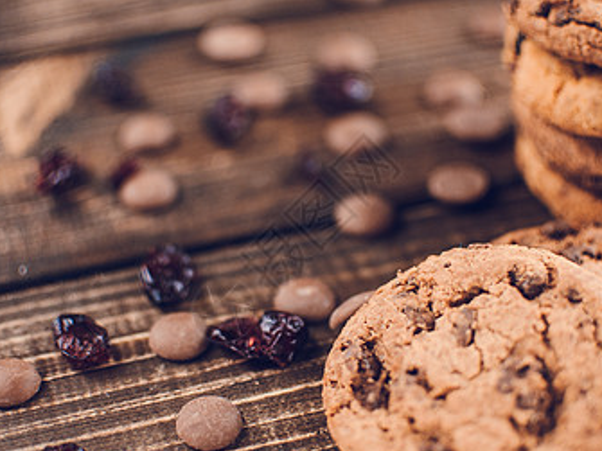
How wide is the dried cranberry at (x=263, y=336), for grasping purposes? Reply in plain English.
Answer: The dried cranberry at (x=263, y=336) has a width of 0.8 cm.
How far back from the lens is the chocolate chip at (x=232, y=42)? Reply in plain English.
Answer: The chocolate chip at (x=232, y=42) has a depth from the camera of 26.1 cm.
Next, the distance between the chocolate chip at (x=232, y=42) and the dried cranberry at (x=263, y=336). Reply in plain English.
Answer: The direct distance between the chocolate chip at (x=232, y=42) and the dried cranberry at (x=263, y=336) works out to 8.5 cm.
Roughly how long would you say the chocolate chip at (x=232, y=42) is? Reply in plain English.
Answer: A ruler laid along the chocolate chip at (x=232, y=42) would read about 1.5 cm.
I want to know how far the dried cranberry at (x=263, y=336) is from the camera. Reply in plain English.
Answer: Measured from the camera, the dried cranberry at (x=263, y=336) is 20.2 cm away.
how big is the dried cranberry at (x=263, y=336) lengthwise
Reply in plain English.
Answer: The object referred to as the dried cranberry at (x=263, y=336) is roughly 1.7 cm long.
